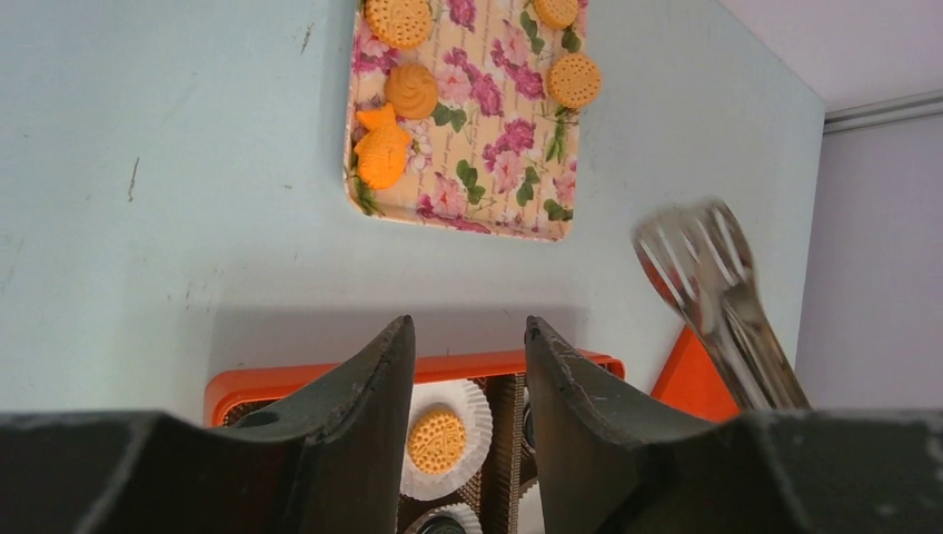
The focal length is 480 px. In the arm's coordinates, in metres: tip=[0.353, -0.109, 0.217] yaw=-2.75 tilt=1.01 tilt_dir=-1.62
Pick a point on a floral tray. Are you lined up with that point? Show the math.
Floral tray: pixel (486, 183)
Going straight down, the gripper lands at: (300, 296)
Offset right in the picture: about 0.149 m
Offset up in the picture: about 0.089 m
Picture right, in the arm's axes = (cos(yaw), sin(yaw)) = (cos(-2.75), sin(-2.75)) = (-0.924, -0.382)
Picture up, in the arm's axes = (-sin(yaw), cos(yaw)) = (0.382, -0.924)
Move = offset right * picture right + offset up * picture up = 0.149 * (-0.924, -0.382) + 0.089 * (0.382, -0.924) = (-0.104, -0.139) m
Target = tip + move = (0.353, -0.109) + (-0.104, -0.139) = (0.249, -0.248) m
Distance to move = sqrt((-0.104)^2 + (-0.139)^2) = 0.174 m
Lined up (within 0.02 m)? 0.174 >= 0.02, so no
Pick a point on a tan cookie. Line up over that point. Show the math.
Tan cookie: pixel (400, 33)
Going straight down, the gripper lands at: (300, 296)
Offset right in the picture: about 0.065 m
Offset up in the picture: about 0.185 m
Picture right, in the arm's axes = (cos(yaw), sin(yaw)) = (cos(-2.75), sin(-2.75)) = (-0.924, -0.382)
Picture up, in the arm's axes = (-sin(yaw), cos(yaw)) = (0.382, -0.924)
Move = offset right * picture right + offset up * picture up = 0.065 * (-0.924, -0.382) + 0.185 * (0.382, -0.924) = (0.011, -0.196) m
Target = tip + move = (0.353, -0.109) + (0.011, -0.196) = (0.364, -0.305) m
Distance to move = sqrt(0.011^2 + (-0.196)^2) = 0.196 m
Lined up to begin with (within 0.02 m)? 0.196 >= 0.02, so no
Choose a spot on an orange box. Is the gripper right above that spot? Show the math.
Orange box: pixel (240, 386)
Going straight down, the gripper lands at: (300, 296)
Offset right in the picture: about -0.043 m
Offset up in the picture: about -0.047 m
Picture right, in the arm's axes = (cos(yaw), sin(yaw)) = (cos(-2.75), sin(-2.75)) = (-0.924, -0.382)
Picture up, in the arm's axes = (-sin(yaw), cos(yaw)) = (0.382, -0.924)
Move = offset right * picture right + offset up * picture up = -0.043 * (-0.924, -0.382) + (-0.047) * (0.382, -0.924) = (0.022, 0.060) m
Target = tip + move = (0.353, -0.109) + (0.022, 0.060) = (0.375, -0.049) m
Distance to move = sqrt(0.022^2 + 0.060^2) = 0.064 m
Lined up (within 0.02 m)? 0.064 >= 0.02, so no
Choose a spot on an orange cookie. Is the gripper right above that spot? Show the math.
Orange cookie: pixel (574, 78)
Going straight down, the gripper lands at: (300, 296)
Offset right in the picture: about 0.231 m
Offset up in the picture: about 0.187 m
Picture right, in the arm's axes = (cos(yaw), sin(yaw)) = (cos(-2.75), sin(-2.75)) = (-0.924, -0.382)
Picture up, in the arm's axes = (-sin(yaw), cos(yaw)) = (0.382, -0.924)
Move = offset right * picture right + offset up * picture up = 0.231 * (-0.924, -0.382) + 0.187 * (0.382, -0.924) = (-0.142, -0.261) m
Target = tip + move = (0.353, -0.109) + (-0.142, -0.261) = (0.211, -0.370) m
Distance to move = sqrt((-0.142)^2 + (-0.261)^2) = 0.297 m
Lined up (within 0.02 m)? 0.297 >= 0.02, so no
